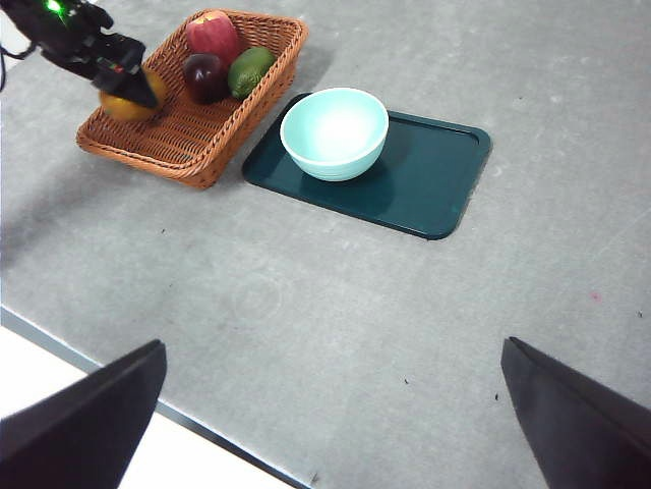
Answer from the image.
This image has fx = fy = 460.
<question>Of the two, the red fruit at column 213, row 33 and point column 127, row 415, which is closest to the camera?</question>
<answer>point column 127, row 415</answer>
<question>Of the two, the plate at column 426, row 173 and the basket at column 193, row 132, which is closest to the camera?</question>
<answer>the plate</answer>
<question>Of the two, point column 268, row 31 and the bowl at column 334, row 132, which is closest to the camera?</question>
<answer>the bowl at column 334, row 132</answer>
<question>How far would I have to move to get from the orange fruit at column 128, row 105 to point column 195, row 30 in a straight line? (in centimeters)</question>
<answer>14.5 centimeters</answer>
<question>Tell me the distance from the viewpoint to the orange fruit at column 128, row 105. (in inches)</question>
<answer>22.2 inches</answer>
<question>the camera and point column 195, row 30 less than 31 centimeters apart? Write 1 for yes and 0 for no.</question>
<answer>0</answer>
